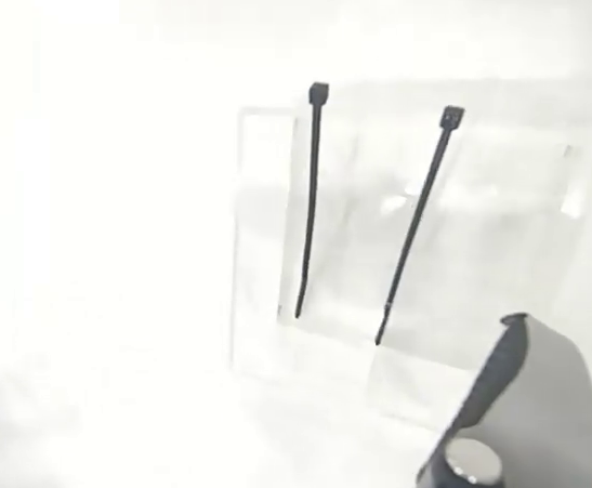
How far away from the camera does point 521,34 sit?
6.43 inches

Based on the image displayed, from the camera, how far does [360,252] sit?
192mm

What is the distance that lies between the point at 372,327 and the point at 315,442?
0.211 feet

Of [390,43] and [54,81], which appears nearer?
[390,43]

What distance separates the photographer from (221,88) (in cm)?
19.6

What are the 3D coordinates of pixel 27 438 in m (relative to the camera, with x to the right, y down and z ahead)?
(-0.192, 0.140, 0.306)

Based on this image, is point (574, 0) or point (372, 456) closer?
point (574, 0)

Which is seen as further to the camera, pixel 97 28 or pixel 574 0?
pixel 97 28

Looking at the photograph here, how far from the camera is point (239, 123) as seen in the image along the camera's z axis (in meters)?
0.197

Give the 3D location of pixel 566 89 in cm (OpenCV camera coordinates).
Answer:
(7.4, -4.1, 16.3)

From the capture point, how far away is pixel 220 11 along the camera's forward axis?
0.619 ft

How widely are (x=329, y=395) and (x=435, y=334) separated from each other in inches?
2.05

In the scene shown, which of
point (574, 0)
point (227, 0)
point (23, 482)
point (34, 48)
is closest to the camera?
point (574, 0)

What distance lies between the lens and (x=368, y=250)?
191 millimetres

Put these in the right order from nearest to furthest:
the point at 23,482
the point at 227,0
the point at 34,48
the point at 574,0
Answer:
1. the point at 574,0
2. the point at 227,0
3. the point at 34,48
4. the point at 23,482

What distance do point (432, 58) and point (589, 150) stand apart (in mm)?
53

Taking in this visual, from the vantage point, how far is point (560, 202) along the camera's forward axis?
16.9cm

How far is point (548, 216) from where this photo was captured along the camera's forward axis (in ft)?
0.559

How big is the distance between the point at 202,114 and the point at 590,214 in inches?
5.33

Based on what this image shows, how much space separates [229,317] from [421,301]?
0.269ft

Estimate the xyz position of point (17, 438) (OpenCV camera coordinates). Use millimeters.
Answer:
(-203, 142, 311)

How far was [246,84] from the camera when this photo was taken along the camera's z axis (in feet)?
0.631

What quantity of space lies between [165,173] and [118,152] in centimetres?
2.6
